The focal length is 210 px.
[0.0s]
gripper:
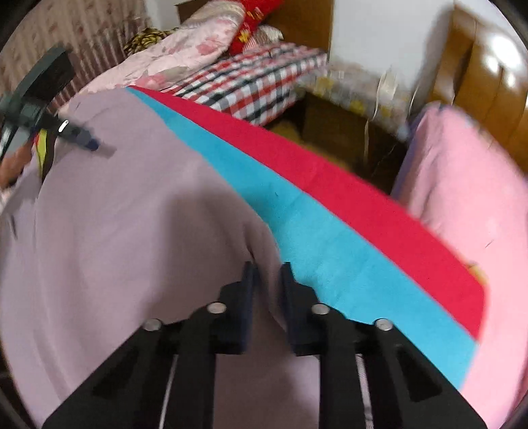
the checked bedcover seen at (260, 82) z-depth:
28 inches
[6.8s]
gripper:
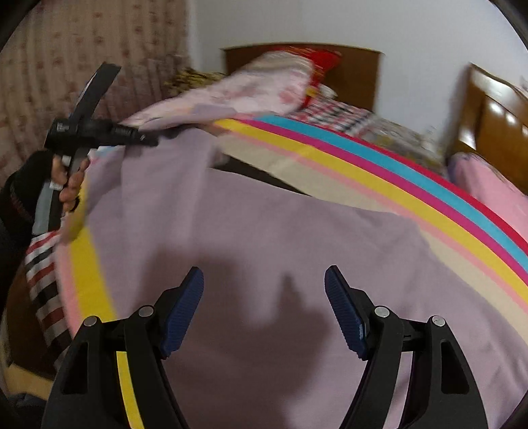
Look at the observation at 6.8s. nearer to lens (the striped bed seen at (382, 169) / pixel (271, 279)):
Pixel (271, 279)
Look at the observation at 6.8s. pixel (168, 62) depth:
62 inches
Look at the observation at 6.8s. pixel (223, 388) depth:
4 inches
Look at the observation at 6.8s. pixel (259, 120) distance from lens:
18 inches
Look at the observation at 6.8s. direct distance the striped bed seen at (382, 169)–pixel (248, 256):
10 inches
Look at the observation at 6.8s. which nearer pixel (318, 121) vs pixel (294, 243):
Pixel (294, 243)
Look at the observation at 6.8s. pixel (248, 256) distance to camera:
8 inches
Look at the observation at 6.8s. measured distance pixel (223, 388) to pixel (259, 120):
19 inches
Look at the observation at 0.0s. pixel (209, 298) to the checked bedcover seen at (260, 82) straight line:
32 inches
